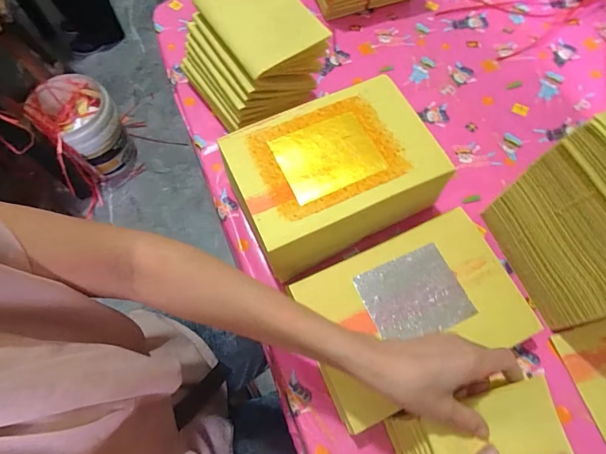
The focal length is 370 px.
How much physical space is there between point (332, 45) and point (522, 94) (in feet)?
0.99

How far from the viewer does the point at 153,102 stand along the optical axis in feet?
4.86

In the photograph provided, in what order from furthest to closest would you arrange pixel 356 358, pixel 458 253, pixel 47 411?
pixel 458 253
pixel 356 358
pixel 47 411

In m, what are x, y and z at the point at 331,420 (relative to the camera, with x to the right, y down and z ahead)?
(0.030, 0.206, 0.396)

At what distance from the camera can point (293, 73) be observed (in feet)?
1.53

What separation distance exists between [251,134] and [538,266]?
0.36 metres

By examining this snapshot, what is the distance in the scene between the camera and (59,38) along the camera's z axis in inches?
63.59

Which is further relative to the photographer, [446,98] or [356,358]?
[446,98]

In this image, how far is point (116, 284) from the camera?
302 mm

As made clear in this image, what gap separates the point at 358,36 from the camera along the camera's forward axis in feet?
2.00

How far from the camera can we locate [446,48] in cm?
60.1

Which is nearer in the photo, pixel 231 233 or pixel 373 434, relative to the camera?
pixel 373 434

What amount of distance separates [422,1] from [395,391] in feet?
2.10

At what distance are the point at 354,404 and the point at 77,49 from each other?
1906 mm

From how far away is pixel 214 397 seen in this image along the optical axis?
48.5 centimetres

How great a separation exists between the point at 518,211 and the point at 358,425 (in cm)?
29.2

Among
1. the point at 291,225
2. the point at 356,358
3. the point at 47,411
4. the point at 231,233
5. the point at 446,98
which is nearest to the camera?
the point at 47,411

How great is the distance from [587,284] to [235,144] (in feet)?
1.28

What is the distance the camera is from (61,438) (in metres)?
0.20

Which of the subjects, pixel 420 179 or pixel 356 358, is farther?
pixel 420 179

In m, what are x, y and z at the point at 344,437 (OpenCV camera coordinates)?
(0.044, 0.220, 0.390)

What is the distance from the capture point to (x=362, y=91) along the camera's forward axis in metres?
0.45

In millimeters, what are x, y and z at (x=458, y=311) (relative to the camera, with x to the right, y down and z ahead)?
(169, 92, 407)
